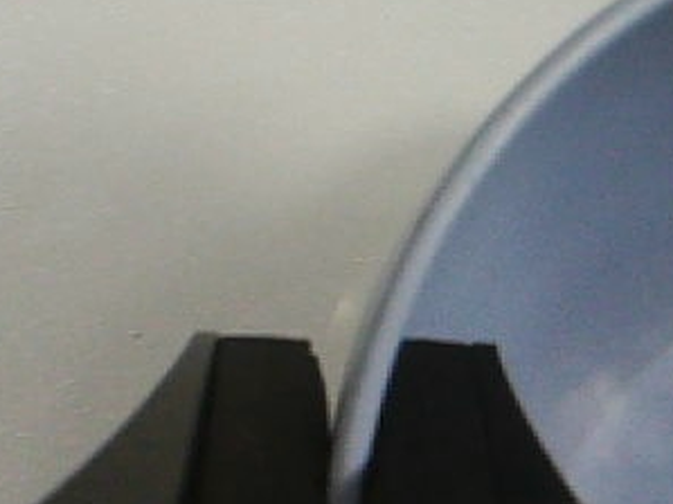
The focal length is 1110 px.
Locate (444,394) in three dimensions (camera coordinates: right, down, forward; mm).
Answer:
(10, 13, 106)

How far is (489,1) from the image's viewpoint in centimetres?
31.4

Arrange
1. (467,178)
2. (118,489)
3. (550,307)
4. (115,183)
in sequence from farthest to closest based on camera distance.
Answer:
(115,183)
(550,307)
(467,178)
(118,489)

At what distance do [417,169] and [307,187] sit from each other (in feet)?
0.10

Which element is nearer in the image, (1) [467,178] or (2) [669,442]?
(1) [467,178]

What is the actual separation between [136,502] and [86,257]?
204 mm

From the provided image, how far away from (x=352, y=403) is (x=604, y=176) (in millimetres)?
66

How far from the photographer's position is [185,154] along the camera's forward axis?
29.2 cm

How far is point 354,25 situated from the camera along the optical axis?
1.000 ft

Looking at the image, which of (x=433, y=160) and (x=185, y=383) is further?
(x=433, y=160)

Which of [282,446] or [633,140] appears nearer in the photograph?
[282,446]

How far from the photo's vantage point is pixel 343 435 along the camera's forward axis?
10.4 cm

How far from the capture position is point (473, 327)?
0.16 metres

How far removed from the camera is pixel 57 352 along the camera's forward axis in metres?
0.28

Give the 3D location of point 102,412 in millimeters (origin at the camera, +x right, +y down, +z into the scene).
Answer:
(-58, 40, 280)

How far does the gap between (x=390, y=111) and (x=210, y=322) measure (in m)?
0.08

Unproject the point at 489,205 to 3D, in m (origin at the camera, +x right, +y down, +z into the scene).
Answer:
(0.021, -0.006, 0.149)

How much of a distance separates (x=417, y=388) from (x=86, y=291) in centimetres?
18.9

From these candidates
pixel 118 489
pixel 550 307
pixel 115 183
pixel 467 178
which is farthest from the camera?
pixel 115 183

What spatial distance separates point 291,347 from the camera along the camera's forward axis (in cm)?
11.9

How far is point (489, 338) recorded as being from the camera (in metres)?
0.16

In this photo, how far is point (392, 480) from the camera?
3.67 inches

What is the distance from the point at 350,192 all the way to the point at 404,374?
0.19 m
